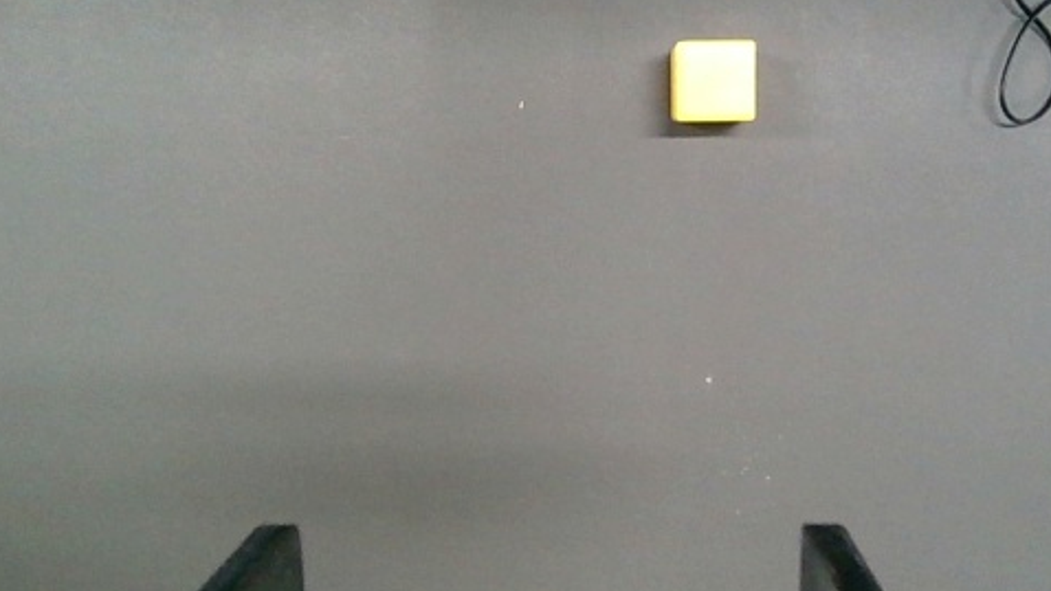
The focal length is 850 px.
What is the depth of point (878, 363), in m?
0.612
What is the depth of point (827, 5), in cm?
58.1
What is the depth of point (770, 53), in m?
0.586
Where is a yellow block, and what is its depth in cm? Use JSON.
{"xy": [713, 73], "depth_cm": 53.8}
